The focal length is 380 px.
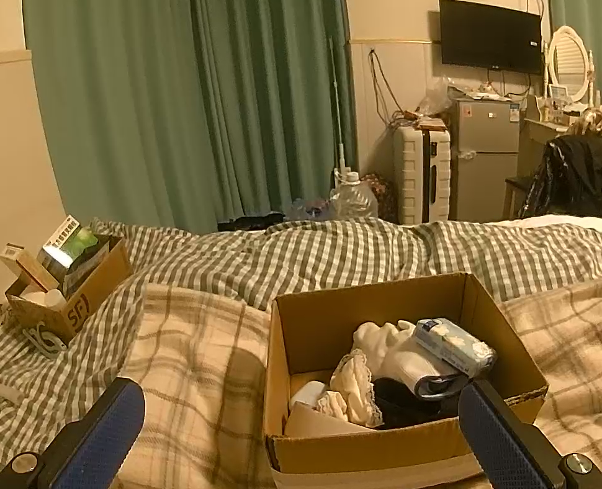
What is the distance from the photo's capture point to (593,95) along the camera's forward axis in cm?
196.2

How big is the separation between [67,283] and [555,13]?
298.5 cm

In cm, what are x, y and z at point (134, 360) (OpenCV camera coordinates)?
(-18.6, 12.7, 38.4)

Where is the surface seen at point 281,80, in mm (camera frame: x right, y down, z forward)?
(-124, -1047, 2285)

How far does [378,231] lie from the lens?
684 millimetres

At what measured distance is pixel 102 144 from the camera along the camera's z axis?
1141 mm

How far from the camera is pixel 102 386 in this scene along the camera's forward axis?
1.298ft

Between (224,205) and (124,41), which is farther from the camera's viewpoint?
(224,205)

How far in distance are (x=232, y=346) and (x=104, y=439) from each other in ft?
1.147

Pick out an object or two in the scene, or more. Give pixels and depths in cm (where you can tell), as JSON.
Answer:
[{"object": "open cardboard box", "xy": [381, 454], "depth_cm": 23.2}, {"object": "blue-and-white tissue pack", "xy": [452, 345], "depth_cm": 30.5}, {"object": "water jug", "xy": [353, 200]}, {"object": "smaller cardboard box", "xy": [80, 293], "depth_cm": 53.7}, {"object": "cream lacy cloth", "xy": [356, 389], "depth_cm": 31.7}]

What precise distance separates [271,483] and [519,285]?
1.326ft

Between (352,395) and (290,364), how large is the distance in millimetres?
126

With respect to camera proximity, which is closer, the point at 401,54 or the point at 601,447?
the point at 601,447

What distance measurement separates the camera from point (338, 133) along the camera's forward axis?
2.418 metres

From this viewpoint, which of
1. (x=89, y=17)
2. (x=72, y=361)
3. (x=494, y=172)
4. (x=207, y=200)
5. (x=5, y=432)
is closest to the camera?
(x=5, y=432)

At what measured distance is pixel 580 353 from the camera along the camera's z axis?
12.87 inches

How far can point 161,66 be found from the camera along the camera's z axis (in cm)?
160.3

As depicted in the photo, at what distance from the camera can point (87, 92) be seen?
1036mm
